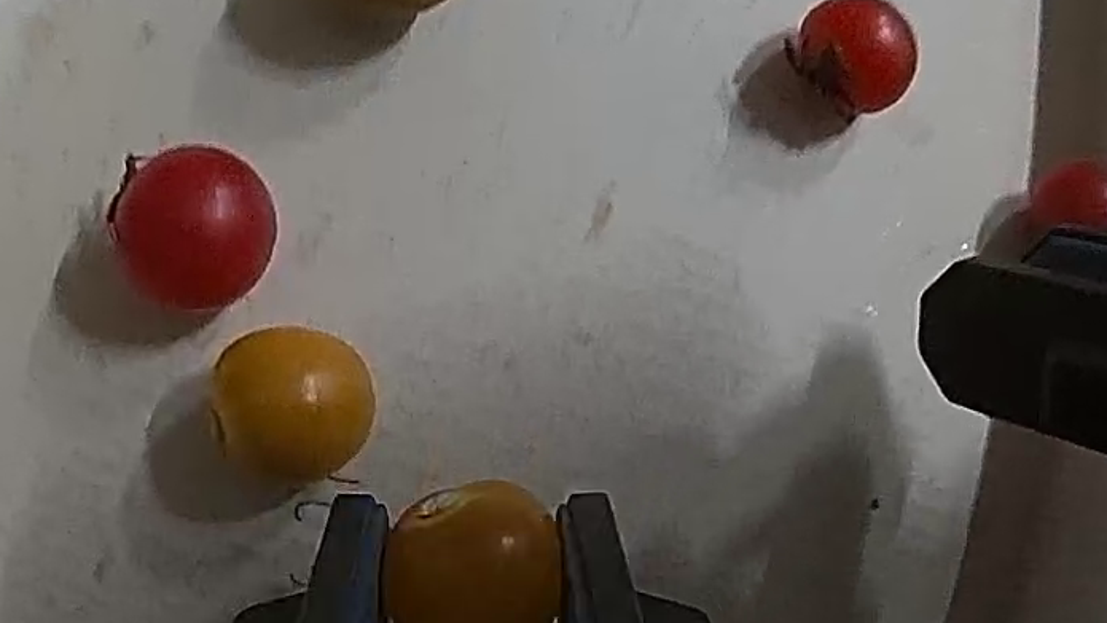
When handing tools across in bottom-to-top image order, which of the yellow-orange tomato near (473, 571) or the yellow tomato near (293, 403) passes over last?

the yellow tomato

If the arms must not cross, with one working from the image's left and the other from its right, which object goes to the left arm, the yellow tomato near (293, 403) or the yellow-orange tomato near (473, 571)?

the yellow tomato

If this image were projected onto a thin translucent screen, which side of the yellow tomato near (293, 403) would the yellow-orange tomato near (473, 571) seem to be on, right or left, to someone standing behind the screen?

left

